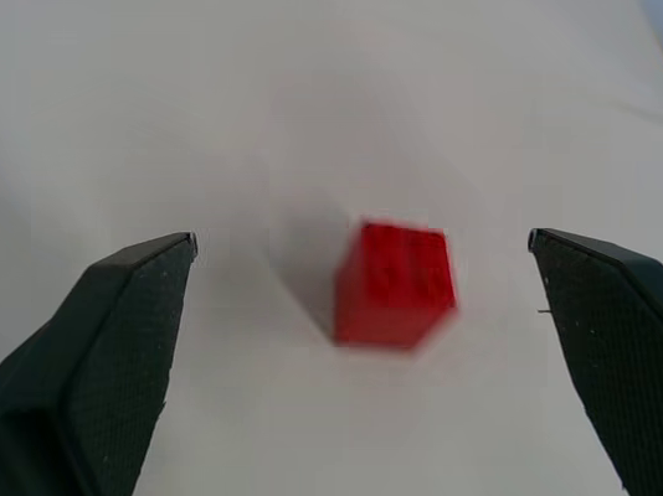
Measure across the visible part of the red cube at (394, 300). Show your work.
Actual span ≈ 4.4 cm
Edge pixels: (390, 349), (401, 226)
Span in the image = √((401 - 390)² + (349 - 226)²) = 123 px
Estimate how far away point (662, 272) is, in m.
0.073
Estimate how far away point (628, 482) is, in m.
0.071
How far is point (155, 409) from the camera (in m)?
0.080
